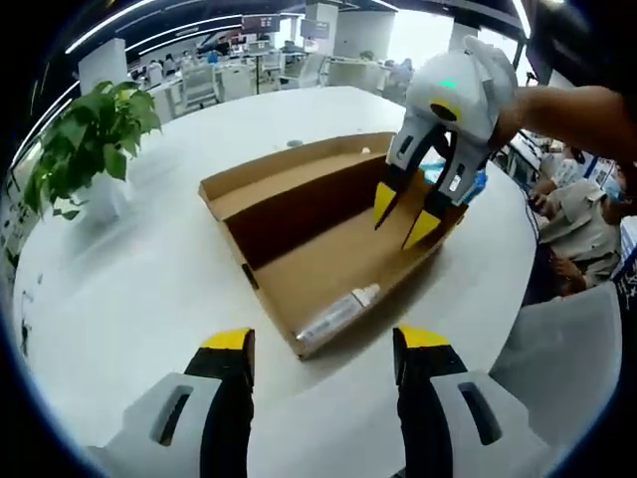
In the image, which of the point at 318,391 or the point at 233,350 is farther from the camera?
the point at 318,391

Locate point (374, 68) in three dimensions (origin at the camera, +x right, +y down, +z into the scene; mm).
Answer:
(977, -3389, 3124)

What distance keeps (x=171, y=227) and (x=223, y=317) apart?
0.649ft

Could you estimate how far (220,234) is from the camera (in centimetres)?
29.7

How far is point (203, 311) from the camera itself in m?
0.22

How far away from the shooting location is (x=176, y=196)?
1.121 feet

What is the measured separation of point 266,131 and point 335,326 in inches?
20.92

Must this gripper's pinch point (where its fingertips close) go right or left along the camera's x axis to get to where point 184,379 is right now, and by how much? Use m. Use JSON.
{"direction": "left", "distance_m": 0.047}

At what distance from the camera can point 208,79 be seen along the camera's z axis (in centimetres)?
186.5

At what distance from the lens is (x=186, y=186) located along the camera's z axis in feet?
1.18

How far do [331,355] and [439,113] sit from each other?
254 millimetres

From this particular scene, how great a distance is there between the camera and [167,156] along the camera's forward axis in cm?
43.8

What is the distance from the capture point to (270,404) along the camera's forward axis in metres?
0.17

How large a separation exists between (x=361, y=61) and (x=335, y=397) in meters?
4.62

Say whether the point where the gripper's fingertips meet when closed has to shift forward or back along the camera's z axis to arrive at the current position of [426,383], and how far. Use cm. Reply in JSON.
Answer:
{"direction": "back", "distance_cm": 7.1}

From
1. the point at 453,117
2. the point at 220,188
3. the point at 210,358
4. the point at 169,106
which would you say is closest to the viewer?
the point at 210,358

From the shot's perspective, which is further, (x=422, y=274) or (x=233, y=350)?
(x=422, y=274)

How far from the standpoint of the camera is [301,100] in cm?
74.0

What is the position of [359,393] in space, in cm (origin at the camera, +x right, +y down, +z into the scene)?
(3.7, 17.3, 18.3)

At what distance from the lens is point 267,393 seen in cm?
17.5

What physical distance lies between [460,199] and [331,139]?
1.082 feet

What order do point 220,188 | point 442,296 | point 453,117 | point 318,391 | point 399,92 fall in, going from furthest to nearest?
point 399,92, point 220,188, point 442,296, point 318,391, point 453,117

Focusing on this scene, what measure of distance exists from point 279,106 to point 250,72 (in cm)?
246.9

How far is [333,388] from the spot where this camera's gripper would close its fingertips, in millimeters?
131

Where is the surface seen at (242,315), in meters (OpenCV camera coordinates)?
(-0.101, 0.094, 0.228)

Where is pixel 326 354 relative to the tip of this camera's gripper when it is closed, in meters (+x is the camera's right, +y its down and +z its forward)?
(0.004, 0.081, 0.087)

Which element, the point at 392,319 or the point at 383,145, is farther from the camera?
the point at 383,145
